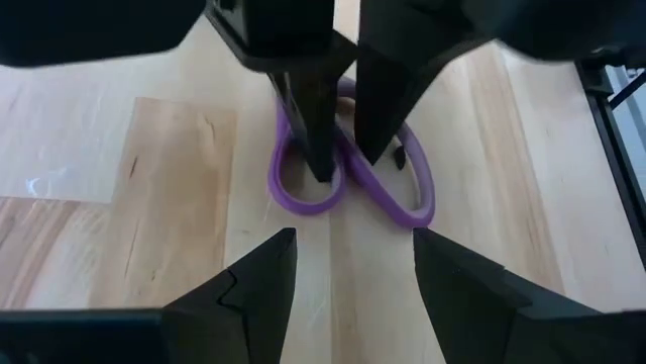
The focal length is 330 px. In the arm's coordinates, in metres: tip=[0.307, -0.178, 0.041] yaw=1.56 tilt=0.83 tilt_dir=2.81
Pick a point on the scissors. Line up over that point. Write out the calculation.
Scissors: at (350, 162)
Spot straight below the gripper: (324, 261)
Offset right in the picture ≈ 0.010 m
Offset up in the picture ≈ 0.044 m
Picture right, in the arm's axes = (cos(yaw), sin(yaw)) = (cos(1.56), sin(1.56)) = (0.011, 1.000)
Picture up, in the arm's axes = (-sin(yaw), cos(yaw)) = (-1.000, 0.011)
Move = offset right × picture right + offset up × picture up = 0.010 × (0.011, 1.000) + 0.044 × (-1.000, 0.011) = (-0.044, 0.010) m
Target = tip + move = (0.307, -0.178) + (-0.044, 0.010) = (0.263, -0.168) m
Distance to move = √((-0.044)² + 0.010²) = 0.045 m
Lined up before the move (within 0.02 m)? 0.045 ≥ 0.02, so no
